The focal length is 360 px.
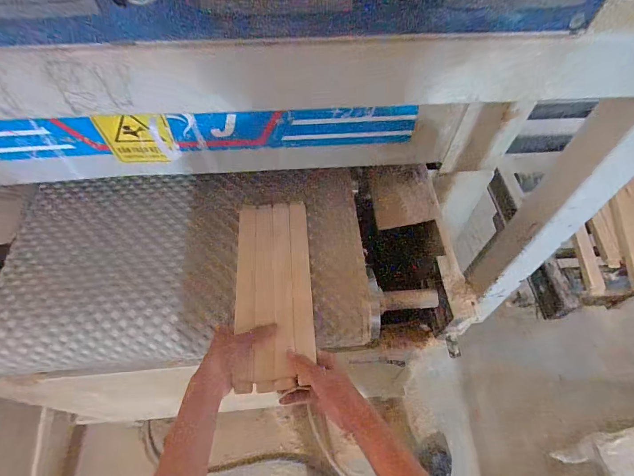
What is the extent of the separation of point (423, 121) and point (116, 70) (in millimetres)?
466

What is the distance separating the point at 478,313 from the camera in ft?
2.017

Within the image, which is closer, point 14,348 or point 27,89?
point 27,89

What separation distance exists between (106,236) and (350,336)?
477 millimetres

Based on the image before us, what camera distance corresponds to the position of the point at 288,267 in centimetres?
60.4

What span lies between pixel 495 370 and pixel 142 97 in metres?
1.460

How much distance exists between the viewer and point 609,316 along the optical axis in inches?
64.54

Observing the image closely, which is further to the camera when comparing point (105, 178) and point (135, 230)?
point (105, 178)

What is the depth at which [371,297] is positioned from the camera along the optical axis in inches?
24.05

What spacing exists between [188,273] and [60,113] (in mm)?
403

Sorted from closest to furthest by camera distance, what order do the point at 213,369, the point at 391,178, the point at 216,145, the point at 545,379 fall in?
the point at 213,369 < the point at 216,145 < the point at 391,178 < the point at 545,379

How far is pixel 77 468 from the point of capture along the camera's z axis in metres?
1.309

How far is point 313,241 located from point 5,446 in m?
1.044

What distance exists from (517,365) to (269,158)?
124.4cm

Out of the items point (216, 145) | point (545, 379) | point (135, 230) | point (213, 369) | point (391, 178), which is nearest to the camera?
point (213, 369)

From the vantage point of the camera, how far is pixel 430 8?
225 mm

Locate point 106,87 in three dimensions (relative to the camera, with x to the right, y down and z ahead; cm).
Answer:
(-13.3, -9.5, 23.2)

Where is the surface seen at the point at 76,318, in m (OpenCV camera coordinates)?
(-0.392, 0.131, 0.597)

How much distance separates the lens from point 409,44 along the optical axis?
0.241 meters

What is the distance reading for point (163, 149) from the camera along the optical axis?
587 mm

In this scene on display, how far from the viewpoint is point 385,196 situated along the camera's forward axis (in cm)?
75.1

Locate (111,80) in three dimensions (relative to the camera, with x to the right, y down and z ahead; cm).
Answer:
(-12.8, -9.8, 22.7)

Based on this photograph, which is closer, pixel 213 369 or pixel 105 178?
pixel 213 369
